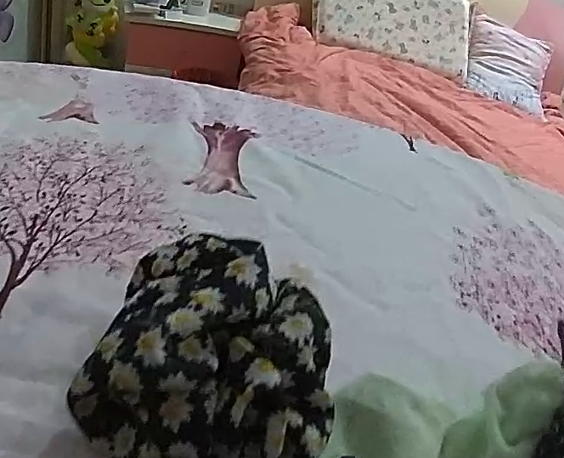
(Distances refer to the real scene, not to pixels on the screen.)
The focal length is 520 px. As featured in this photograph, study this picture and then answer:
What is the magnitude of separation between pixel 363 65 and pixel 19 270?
1712mm

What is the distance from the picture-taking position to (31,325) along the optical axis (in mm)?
168

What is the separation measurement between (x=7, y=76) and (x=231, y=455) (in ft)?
1.166

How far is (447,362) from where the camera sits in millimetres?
218

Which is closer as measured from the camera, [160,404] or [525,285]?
[160,404]

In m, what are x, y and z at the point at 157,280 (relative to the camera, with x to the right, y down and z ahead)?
(-0.036, 0.015, 0.148)

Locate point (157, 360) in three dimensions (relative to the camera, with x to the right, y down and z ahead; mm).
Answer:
(-30, 32, 123)

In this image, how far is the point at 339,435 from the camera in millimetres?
153

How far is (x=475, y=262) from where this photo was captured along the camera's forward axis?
300 millimetres

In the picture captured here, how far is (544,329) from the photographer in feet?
0.880

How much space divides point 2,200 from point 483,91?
6.990ft

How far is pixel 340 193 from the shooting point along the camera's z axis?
0.316m

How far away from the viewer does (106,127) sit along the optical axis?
1.020 feet

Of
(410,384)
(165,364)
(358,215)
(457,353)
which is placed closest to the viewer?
(165,364)

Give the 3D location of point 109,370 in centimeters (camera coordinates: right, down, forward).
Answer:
(-4.3, 3.6, 12.3)

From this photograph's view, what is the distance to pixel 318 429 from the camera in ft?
0.453

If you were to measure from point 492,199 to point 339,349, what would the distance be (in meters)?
0.252

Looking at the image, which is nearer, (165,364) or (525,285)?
(165,364)

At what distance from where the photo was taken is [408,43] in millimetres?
1953

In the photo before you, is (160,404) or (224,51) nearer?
(160,404)

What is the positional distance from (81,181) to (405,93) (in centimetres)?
151.9

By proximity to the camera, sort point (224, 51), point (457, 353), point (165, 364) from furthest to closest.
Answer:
point (224, 51), point (457, 353), point (165, 364)

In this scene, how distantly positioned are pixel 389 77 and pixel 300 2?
1.901ft
